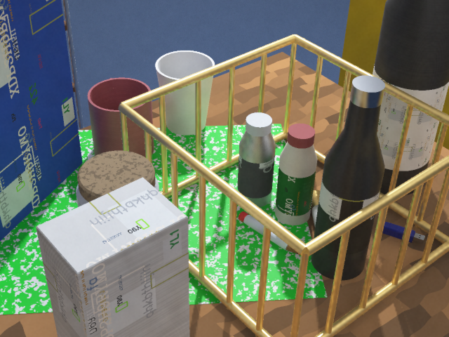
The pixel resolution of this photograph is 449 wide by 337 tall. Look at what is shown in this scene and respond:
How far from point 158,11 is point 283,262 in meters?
2.24

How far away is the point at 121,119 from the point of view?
74.1 centimetres

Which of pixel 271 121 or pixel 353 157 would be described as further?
pixel 271 121

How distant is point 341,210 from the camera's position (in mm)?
696

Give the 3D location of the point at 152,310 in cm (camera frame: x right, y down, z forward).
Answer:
(-6.2, 12.2, 59.6)

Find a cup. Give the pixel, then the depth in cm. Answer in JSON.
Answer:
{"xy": [185, 96], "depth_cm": 91.4}

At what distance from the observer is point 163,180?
2.742ft

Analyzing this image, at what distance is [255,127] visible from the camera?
0.78 metres

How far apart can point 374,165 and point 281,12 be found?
2.31m

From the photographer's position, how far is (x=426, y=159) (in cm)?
85.1

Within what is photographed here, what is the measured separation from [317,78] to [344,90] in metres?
0.04

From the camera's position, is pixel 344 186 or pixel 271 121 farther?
pixel 271 121

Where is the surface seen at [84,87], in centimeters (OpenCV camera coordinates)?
(-48.2, -27.9, 238.5)

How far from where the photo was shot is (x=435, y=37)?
2.411 ft

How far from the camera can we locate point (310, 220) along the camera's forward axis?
0.83 metres

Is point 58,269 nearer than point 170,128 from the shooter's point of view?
Yes

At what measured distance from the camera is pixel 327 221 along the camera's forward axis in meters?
0.71

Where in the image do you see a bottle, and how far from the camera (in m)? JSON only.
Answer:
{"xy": [257, 159], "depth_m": 0.801}

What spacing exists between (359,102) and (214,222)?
10.42 inches
